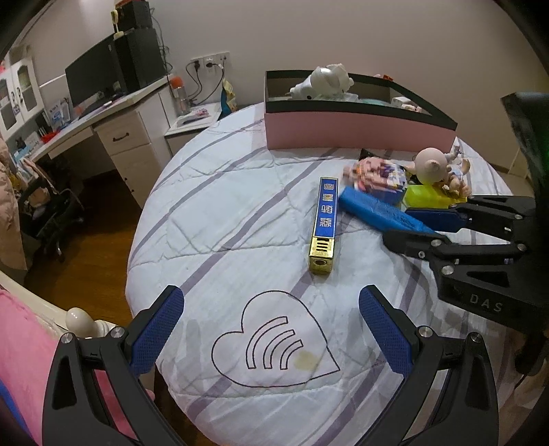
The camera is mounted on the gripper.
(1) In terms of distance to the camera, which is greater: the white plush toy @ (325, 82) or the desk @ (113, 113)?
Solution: the desk
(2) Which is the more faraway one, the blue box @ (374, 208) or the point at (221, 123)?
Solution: the point at (221, 123)
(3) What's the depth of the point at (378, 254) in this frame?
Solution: approximately 13.8 cm
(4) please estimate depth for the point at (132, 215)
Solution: approximately 123.2 cm
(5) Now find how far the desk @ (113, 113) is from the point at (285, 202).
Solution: approximately 102.7 cm
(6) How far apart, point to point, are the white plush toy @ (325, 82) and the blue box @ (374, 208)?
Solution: approximately 21.7 cm
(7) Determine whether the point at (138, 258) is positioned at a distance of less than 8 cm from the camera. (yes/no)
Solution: no
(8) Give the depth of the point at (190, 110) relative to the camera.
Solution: approximately 112.9 cm
